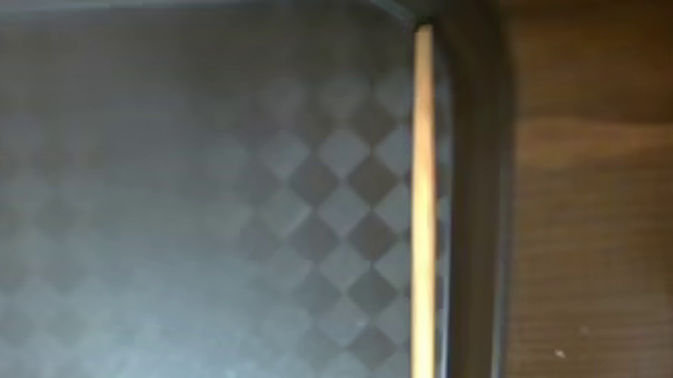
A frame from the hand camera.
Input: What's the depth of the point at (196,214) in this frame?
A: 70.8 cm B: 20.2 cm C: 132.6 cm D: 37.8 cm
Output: B
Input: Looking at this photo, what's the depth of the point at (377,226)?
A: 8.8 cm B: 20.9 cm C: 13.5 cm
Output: B
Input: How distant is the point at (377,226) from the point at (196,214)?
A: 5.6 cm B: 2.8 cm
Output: A
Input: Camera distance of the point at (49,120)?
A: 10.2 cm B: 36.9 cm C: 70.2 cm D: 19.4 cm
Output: D
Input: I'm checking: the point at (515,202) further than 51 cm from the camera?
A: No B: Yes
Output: A
